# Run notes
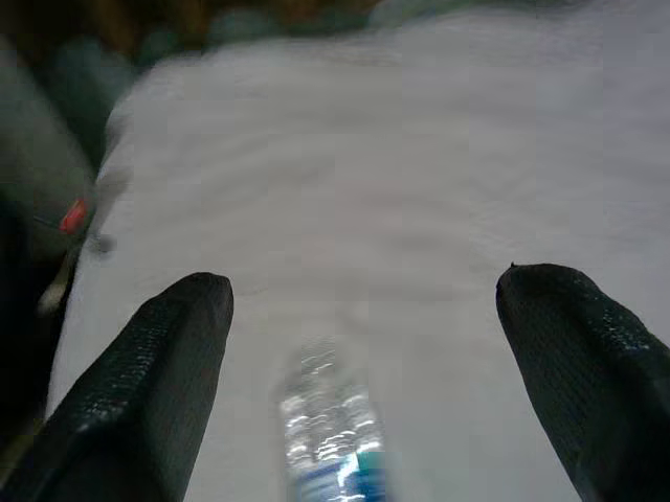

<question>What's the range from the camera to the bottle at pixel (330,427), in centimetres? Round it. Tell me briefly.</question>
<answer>The depth of the bottle at pixel (330,427) is 31 cm.</answer>
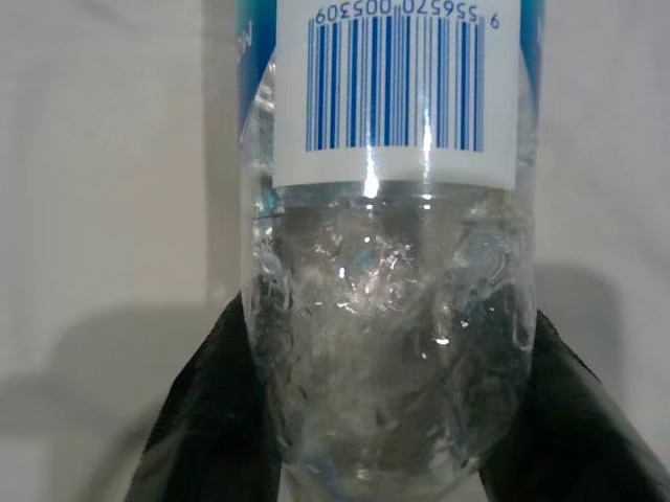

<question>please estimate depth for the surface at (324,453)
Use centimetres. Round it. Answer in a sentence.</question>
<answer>In this image, the depth of the surface at (324,453) is roughly 7 cm.</answer>
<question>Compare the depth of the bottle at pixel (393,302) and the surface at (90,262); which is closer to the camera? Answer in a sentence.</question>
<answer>Of the bottle at pixel (393,302) and the surface at (90,262), nearest the camera position is the bottle at pixel (393,302).</answer>
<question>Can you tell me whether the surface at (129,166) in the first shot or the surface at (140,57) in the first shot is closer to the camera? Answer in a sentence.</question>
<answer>Looking at the surface at (129,166) in the first shot and the surface at (140,57) in the first shot, the camera sits closer to the surface at (129,166) in the first shot.</answer>
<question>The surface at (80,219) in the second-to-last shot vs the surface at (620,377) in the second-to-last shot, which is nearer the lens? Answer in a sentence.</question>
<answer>Looking at the surface at (80,219) in the second-to-last shot and the surface at (620,377) in the second-to-last shot, the camera sits closer to the surface at (620,377) in the second-to-last shot.</answer>
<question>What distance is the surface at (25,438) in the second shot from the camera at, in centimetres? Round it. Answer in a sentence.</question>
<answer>Looking through the camera, the surface at (25,438) in the second shot is about 10 cm away.</answer>
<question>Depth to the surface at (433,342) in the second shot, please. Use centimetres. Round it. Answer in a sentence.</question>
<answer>Seen from the camera, the surface at (433,342) in the second shot lies at a depth of 7 cm.</answer>
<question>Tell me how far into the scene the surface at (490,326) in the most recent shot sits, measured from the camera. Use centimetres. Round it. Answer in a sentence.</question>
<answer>From the lens, the surface at (490,326) in the most recent shot is about 7 cm away.</answer>
